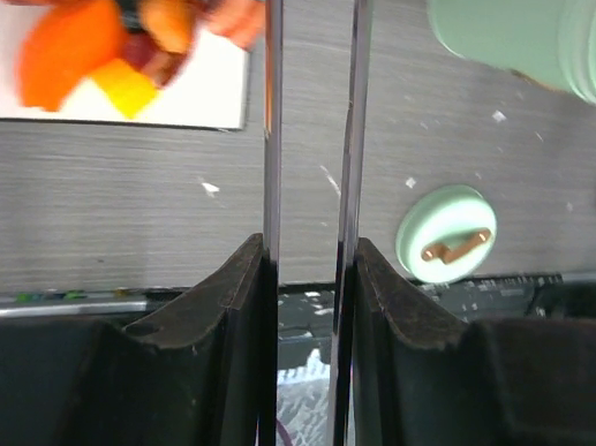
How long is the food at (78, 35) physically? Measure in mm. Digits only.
76
